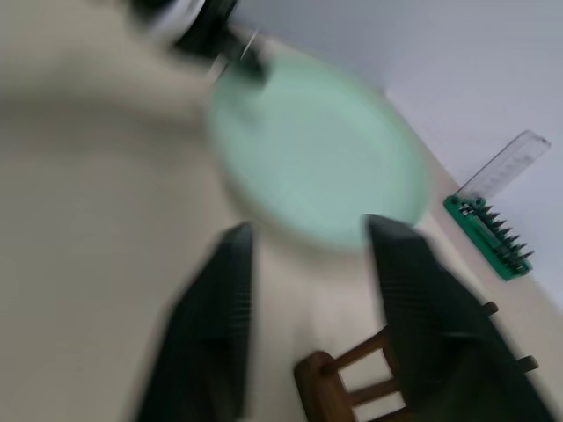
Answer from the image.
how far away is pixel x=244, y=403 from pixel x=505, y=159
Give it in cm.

62.6 cm

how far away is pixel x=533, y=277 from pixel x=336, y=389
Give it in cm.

49.8 cm

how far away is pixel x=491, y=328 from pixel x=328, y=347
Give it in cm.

20.2 cm

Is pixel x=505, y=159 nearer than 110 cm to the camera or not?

yes

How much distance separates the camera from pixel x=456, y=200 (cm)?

54.1 cm

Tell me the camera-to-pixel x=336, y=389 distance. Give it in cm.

21.4 cm

